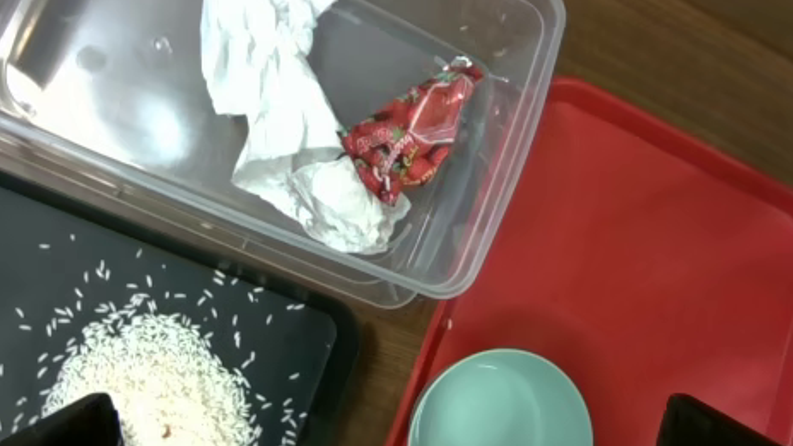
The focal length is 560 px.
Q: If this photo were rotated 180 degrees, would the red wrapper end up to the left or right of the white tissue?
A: left
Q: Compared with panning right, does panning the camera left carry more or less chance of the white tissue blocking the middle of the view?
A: more
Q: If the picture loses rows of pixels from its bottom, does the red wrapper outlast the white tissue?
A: no
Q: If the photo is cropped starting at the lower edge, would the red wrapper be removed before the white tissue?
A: yes
